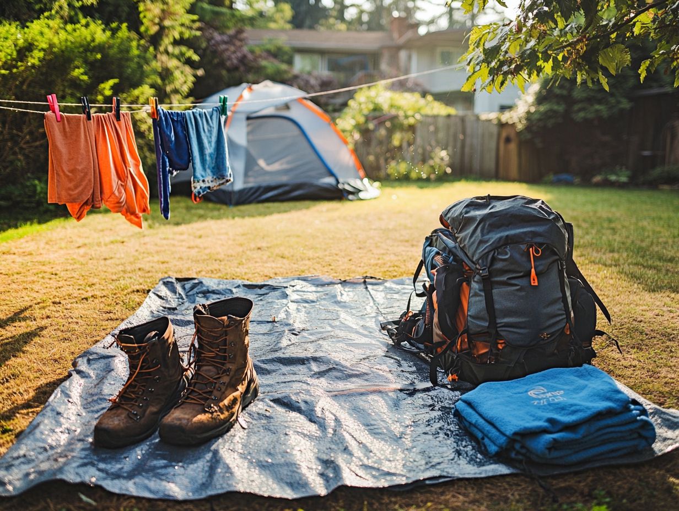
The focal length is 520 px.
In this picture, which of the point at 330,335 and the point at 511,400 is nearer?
the point at 511,400

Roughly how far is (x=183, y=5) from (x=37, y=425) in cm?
820

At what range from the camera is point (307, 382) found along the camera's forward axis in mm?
2434

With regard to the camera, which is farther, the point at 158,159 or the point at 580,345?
the point at 158,159

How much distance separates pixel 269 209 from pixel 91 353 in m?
4.97

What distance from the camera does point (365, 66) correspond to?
86.6 ft

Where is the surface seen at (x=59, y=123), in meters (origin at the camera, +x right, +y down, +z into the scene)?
(-1.75, -0.83, 3.25)

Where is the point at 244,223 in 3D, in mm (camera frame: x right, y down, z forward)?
(-1166, -395, 6391)

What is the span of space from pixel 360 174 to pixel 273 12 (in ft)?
76.8

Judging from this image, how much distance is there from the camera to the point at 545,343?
231cm

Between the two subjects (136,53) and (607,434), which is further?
(136,53)

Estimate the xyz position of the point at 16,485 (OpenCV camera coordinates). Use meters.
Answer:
(-1.03, 0.73, 1.66)

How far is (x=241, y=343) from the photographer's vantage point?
86.2 inches

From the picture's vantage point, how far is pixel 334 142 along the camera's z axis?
873cm

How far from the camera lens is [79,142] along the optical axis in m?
3.31

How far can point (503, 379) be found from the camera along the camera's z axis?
2305 mm

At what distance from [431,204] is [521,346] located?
5647mm

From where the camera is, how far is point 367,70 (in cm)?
2619

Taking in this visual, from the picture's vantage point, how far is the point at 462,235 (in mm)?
2508

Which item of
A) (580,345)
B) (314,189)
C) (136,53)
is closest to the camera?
(580,345)

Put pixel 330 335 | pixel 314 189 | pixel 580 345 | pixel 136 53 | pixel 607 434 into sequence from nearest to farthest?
pixel 607 434 → pixel 580 345 → pixel 330 335 → pixel 136 53 → pixel 314 189

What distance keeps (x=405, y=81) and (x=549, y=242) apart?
21.0 metres

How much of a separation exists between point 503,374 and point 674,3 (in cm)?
227
